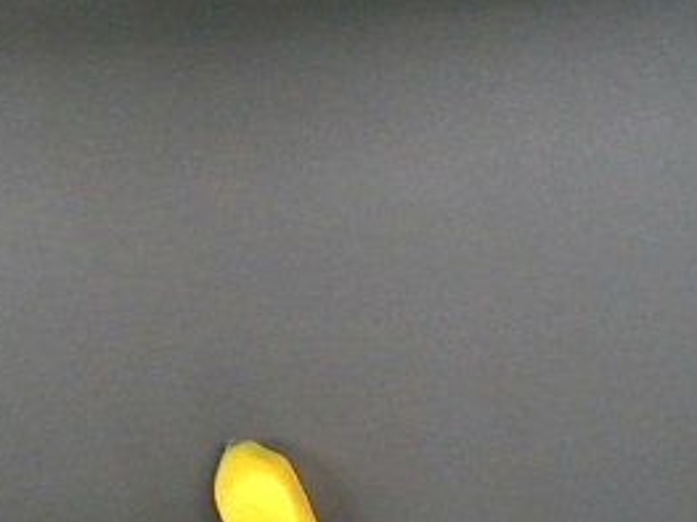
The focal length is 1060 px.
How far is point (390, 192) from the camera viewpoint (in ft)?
1.888

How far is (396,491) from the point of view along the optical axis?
58.4cm

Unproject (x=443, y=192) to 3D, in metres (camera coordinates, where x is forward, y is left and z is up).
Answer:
(0.575, -0.051, 0.037)

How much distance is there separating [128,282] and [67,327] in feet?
0.143

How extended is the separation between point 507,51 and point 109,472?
0.320 meters

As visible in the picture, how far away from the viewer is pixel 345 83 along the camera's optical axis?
0.573m

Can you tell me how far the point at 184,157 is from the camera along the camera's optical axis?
0.576 m

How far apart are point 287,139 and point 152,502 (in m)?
0.218

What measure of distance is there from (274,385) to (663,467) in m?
0.218

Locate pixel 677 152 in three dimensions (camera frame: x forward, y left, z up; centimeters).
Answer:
(57.2, -17.4, 5.7)

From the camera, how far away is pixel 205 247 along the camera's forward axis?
57.8 centimetres

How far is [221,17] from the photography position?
57.2cm

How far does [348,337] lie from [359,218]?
0.215 feet

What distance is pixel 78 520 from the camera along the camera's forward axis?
58.9 cm

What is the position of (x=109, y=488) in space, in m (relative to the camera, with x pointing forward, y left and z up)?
(0.587, 0.136, -0.130)

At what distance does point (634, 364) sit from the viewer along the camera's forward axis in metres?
0.578

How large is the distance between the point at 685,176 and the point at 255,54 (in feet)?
0.783

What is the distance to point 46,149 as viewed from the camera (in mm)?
577
